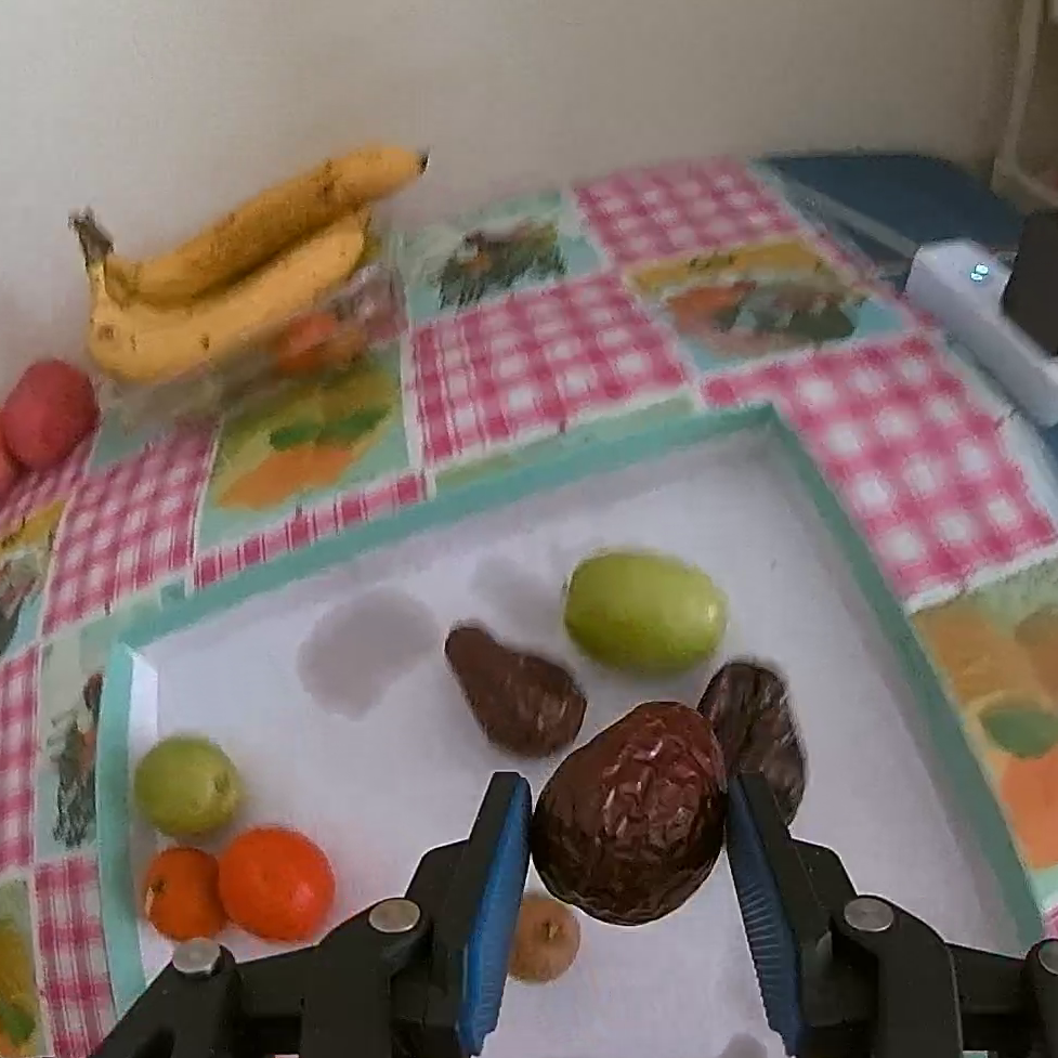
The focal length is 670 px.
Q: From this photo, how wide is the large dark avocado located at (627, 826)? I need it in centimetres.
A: 4.1 cm.
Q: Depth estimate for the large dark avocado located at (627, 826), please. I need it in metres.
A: 0.112 m.
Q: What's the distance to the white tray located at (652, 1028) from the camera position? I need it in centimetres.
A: 17.1 cm.
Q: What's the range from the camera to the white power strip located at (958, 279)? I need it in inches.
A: 11.1 in.
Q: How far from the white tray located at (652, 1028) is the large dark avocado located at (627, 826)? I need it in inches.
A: 4.1 in.
